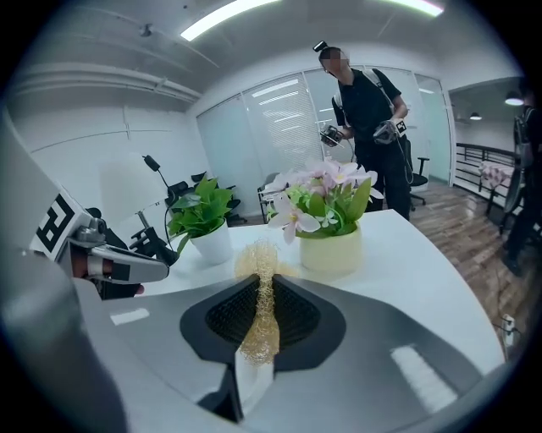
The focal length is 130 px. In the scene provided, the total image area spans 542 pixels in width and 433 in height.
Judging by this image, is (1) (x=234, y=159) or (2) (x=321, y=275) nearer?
(2) (x=321, y=275)

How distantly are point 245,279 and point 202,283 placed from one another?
233 mm

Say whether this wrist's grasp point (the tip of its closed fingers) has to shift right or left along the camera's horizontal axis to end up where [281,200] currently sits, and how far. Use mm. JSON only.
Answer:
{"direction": "right", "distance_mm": 23}

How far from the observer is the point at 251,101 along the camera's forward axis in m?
1.717

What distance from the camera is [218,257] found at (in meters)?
0.297

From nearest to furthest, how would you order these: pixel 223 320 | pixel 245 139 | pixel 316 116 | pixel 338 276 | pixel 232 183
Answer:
pixel 223 320
pixel 338 276
pixel 316 116
pixel 245 139
pixel 232 183

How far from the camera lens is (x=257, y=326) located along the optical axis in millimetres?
92

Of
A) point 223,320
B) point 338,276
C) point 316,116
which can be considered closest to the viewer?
point 223,320

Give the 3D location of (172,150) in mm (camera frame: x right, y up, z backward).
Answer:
(-1654, 1055, -1726)

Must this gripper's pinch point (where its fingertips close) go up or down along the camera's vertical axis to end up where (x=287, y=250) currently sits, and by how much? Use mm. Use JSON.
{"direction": "down", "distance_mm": 37}

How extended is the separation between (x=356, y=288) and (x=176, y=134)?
113.84 inches

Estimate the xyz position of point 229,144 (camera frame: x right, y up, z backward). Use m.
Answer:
(-0.735, 1.266, -2.121)

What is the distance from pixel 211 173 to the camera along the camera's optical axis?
2469 mm

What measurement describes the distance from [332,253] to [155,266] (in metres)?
0.260

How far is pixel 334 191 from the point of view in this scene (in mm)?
171

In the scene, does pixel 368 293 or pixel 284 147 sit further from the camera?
pixel 284 147

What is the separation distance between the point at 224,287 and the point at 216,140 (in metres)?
2.713

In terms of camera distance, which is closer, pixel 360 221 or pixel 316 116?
pixel 360 221

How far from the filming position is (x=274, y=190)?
20.6 cm

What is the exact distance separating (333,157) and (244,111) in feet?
5.474

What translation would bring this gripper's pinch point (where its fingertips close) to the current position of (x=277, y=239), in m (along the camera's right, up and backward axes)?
(0.027, -0.021, -0.243)

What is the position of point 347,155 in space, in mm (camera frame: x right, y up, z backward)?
(1210, 905, -1715)

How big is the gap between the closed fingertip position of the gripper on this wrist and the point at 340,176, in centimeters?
15.0

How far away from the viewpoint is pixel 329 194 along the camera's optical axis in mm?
168

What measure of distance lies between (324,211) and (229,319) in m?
0.154

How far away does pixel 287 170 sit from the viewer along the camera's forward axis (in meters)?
2.055

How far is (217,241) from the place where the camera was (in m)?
0.280
